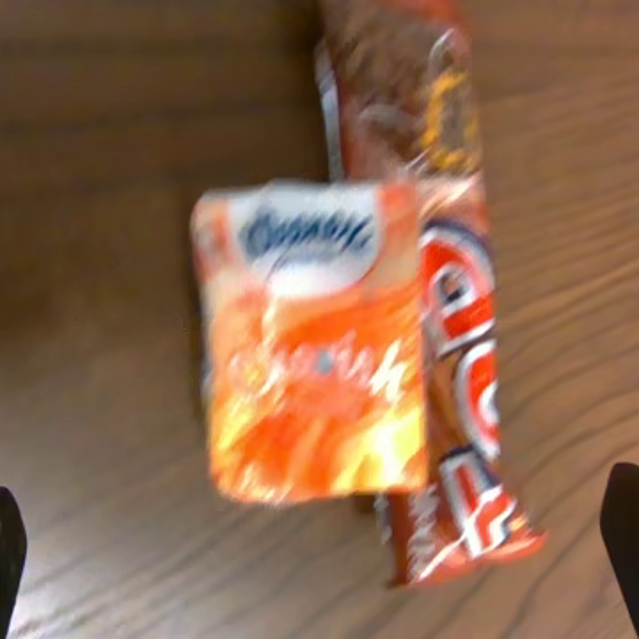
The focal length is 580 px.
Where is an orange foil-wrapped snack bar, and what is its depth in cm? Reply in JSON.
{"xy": [307, 263], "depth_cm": 12.7}
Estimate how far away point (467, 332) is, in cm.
15.1
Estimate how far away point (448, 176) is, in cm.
14.9
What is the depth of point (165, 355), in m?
0.153
